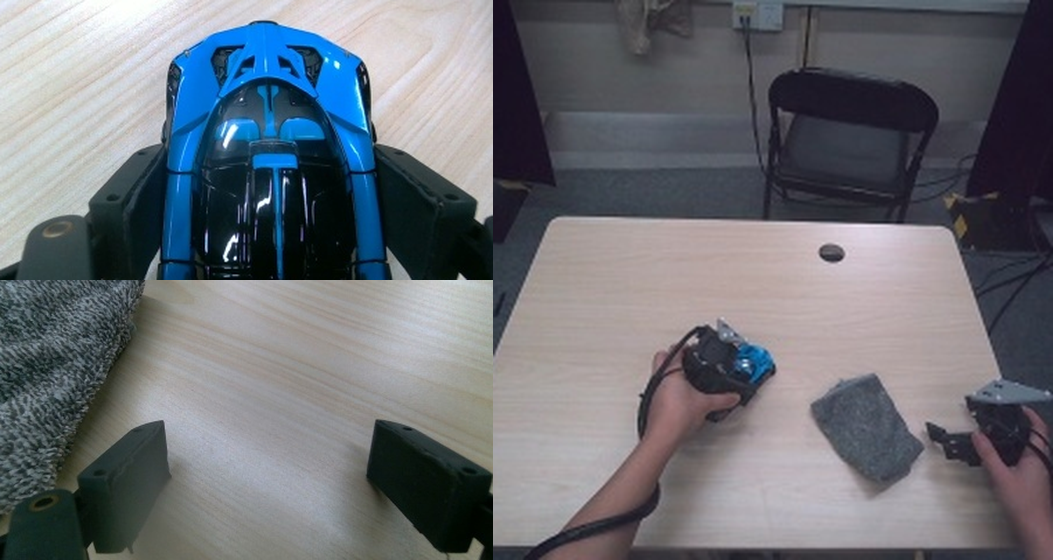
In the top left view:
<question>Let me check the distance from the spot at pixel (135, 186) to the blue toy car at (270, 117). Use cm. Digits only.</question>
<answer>3.9</answer>
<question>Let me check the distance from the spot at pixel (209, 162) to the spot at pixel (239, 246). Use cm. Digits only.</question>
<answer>2.2</answer>
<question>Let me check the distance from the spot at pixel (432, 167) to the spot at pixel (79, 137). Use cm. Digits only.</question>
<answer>13.8</answer>
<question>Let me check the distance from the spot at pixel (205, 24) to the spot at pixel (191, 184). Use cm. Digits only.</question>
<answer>8.8</answer>
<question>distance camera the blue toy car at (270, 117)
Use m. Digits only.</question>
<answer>0.081</answer>
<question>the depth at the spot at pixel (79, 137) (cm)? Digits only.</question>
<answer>11.5</answer>
